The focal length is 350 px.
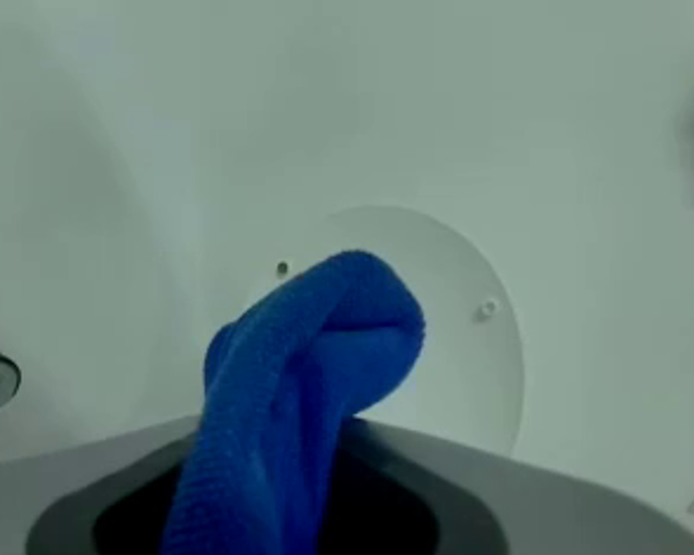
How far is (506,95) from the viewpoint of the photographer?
54.1 cm

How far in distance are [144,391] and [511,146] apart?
97.2cm

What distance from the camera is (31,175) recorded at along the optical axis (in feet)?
1.507

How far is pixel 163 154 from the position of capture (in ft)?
2.393

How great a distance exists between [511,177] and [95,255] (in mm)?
808

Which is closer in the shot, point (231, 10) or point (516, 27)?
point (516, 27)

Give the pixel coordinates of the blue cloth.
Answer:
(276, 464)

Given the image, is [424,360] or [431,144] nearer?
[424,360]

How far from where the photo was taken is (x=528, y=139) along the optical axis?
54.7 centimetres

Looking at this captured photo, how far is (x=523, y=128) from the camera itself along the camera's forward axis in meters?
0.545

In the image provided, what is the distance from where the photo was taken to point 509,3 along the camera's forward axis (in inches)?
19.28

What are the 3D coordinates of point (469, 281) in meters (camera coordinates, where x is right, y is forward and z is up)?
(0.128, 0.377, -0.005)

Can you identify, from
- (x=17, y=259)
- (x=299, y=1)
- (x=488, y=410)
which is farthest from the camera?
(x=299, y=1)

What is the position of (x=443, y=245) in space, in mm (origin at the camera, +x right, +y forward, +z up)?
(104, 385, 33)

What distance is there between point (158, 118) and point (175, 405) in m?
0.782

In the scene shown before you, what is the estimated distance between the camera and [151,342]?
0.802 metres

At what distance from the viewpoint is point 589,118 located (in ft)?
1.643

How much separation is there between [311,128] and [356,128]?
9.8 cm
